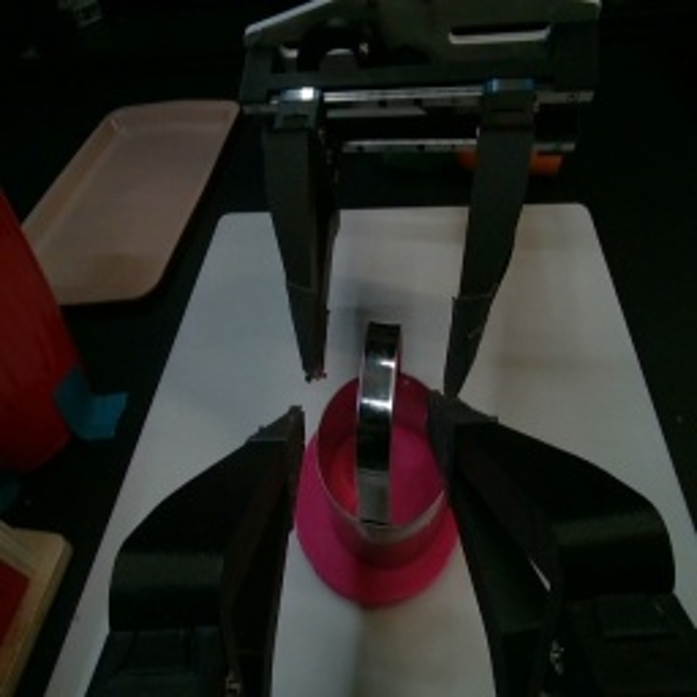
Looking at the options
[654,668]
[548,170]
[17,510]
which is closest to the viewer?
[654,668]

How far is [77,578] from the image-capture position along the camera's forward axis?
0.656 ft

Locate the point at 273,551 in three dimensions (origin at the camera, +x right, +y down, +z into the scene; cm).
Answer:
(-2.1, 3.9, 11.3)

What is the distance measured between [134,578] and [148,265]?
0.909 ft

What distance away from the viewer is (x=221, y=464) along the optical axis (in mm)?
101

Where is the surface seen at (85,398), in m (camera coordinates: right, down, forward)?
(-0.152, 0.019, 0.242)

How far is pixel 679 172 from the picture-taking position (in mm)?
304

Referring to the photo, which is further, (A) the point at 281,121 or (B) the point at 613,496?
(A) the point at 281,121

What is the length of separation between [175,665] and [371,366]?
80mm

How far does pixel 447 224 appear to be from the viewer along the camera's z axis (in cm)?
29.8

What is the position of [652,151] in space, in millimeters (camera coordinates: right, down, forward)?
(229, -116, 320)

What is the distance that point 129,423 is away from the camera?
0.242 meters

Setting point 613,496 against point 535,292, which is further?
point 535,292

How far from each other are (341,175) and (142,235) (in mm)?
161

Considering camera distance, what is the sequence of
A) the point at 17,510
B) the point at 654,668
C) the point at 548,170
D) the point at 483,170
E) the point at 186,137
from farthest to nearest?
the point at 186,137
the point at 548,170
the point at 17,510
the point at 483,170
the point at 654,668

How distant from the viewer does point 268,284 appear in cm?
28.7

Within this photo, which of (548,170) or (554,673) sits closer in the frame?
(554,673)

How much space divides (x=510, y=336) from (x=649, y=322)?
7.9 cm

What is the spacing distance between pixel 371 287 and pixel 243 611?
193mm

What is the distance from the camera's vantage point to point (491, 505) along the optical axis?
0.319 ft

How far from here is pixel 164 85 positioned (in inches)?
18.57

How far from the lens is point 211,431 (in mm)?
233

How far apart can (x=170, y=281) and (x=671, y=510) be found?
0.308 m
